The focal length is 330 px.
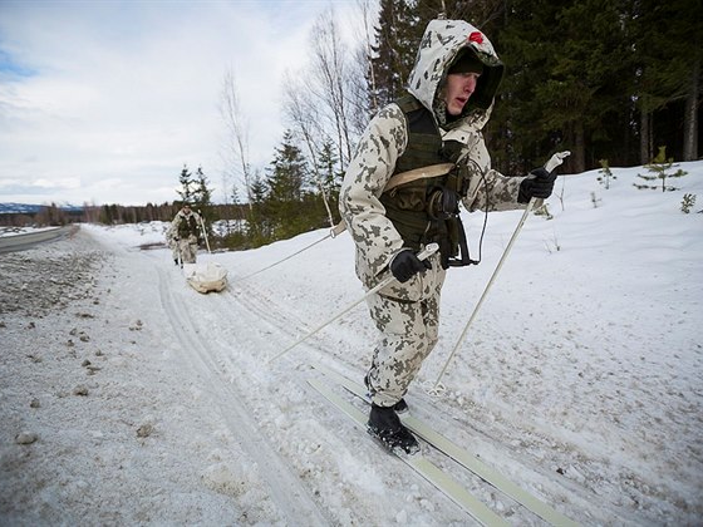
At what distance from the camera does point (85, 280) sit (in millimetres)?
7197

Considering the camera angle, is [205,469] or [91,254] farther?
[91,254]

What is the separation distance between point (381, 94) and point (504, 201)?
20.5m

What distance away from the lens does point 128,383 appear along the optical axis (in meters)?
3.01

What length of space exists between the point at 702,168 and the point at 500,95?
31.4 ft

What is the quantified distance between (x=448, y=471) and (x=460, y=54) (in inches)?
107

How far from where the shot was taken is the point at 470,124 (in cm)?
224

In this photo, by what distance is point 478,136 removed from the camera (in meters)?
2.46

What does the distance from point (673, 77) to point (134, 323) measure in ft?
62.8

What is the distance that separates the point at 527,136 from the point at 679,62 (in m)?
5.69

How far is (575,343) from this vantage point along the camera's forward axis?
11.1ft

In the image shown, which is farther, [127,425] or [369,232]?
[127,425]

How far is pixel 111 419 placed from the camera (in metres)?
2.46

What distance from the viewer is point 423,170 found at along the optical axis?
6.84 ft

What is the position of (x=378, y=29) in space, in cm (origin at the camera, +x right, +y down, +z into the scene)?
(147, -1261, 1753)

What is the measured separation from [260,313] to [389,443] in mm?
3694

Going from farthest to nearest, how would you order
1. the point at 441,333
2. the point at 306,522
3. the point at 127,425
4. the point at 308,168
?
the point at 308,168 > the point at 441,333 > the point at 127,425 > the point at 306,522

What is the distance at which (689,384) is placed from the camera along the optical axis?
8.43 feet

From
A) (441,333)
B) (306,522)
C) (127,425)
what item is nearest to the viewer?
(306,522)

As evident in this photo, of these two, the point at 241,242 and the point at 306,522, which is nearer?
the point at 306,522

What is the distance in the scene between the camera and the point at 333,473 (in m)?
2.14

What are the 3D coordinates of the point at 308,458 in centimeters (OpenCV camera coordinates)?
(-30, 136, 227)

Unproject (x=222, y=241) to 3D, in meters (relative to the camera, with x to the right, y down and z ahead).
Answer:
(-10.51, -1.79, 26.77)
